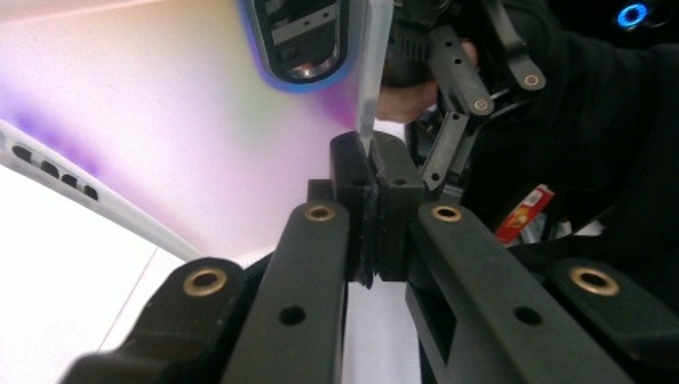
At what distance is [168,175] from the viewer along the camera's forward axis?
12.8 centimetres

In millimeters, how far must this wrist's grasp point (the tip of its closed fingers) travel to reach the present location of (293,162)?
43

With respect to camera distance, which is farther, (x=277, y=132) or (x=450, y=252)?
(x=277, y=132)

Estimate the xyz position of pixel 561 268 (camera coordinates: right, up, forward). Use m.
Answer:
(0.041, -0.014, 0.064)

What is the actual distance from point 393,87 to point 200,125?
0.385 feet

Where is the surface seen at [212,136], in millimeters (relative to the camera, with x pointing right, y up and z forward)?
(-43, 19, 118)

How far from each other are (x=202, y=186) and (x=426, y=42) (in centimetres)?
11.7

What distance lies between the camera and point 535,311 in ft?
0.18

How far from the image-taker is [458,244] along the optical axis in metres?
0.07

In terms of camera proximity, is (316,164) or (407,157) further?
(316,164)

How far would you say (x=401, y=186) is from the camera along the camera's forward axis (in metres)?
0.09

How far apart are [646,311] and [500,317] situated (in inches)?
0.97

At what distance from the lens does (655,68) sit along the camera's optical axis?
0.943ft

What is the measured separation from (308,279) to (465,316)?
28 millimetres

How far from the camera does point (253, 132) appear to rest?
0.398 ft

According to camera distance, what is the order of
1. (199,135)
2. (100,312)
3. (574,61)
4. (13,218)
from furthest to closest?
1. (574,61)
2. (13,218)
3. (100,312)
4. (199,135)

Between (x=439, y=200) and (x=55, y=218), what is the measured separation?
26.1 centimetres

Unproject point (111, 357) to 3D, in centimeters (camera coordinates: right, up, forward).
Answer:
(-3.0, -2.2, 4.5)

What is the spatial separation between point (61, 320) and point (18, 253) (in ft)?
0.19

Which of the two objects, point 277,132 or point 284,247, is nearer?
point 284,247

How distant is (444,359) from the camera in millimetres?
70

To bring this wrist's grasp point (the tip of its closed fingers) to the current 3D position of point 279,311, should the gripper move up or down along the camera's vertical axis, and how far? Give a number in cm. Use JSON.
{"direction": "down", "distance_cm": 2.4}

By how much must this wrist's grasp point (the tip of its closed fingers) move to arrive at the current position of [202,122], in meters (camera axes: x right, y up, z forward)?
(-0.048, 0.018, 0.003)

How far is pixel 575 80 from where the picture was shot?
0.889 ft

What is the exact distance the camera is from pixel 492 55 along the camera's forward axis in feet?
0.51

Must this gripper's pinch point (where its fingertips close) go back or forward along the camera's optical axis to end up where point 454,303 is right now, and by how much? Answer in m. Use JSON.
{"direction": "back", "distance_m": 0.045}

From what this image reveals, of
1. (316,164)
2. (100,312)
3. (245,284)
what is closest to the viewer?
(245,284)
